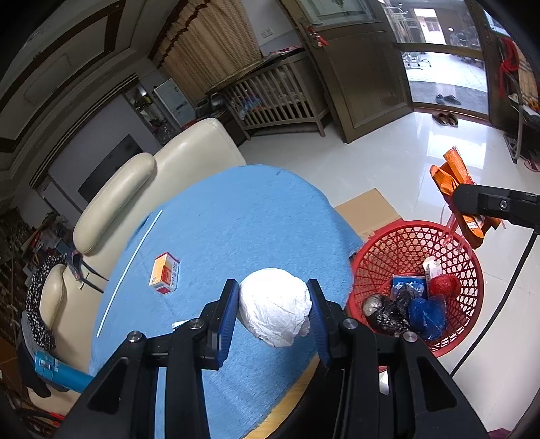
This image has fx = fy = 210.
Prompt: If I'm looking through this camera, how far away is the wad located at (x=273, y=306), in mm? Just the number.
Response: 100

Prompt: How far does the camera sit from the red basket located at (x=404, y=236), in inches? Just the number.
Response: 13.0

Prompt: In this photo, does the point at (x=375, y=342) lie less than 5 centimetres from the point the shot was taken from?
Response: No.

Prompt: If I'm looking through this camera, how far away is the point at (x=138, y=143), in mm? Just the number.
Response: 3642

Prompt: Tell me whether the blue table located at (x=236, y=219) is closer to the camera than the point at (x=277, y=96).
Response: Yes.

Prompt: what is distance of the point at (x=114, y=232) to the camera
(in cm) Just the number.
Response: 70.7

